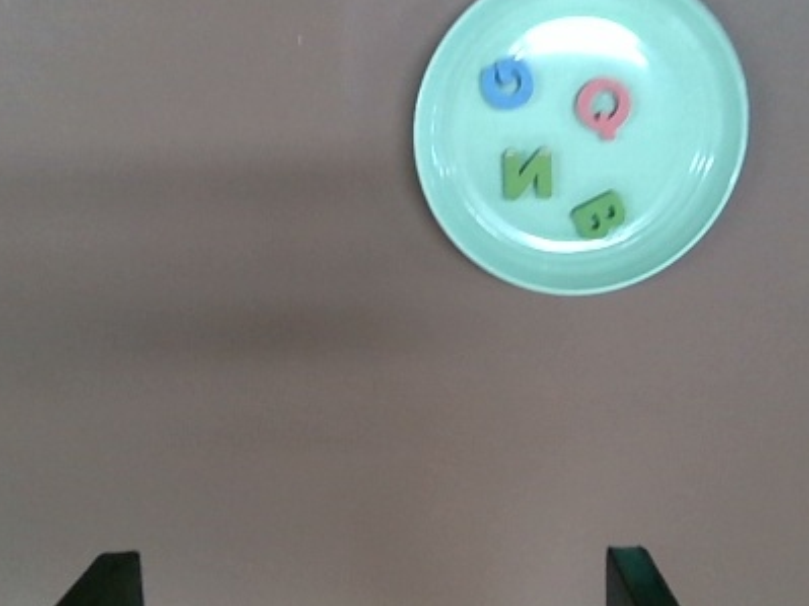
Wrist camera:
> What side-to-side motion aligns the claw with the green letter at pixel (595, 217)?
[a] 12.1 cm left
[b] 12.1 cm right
[b] 12.1 cm right
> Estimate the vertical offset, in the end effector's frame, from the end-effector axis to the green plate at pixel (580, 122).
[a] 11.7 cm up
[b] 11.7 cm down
[a] 11.7 cm up
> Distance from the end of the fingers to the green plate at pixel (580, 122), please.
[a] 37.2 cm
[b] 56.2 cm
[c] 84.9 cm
[a] 37.2 cm
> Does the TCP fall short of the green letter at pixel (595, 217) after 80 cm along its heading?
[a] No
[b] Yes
[a] No
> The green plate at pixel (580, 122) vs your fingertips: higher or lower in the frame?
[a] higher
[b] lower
[a] higher
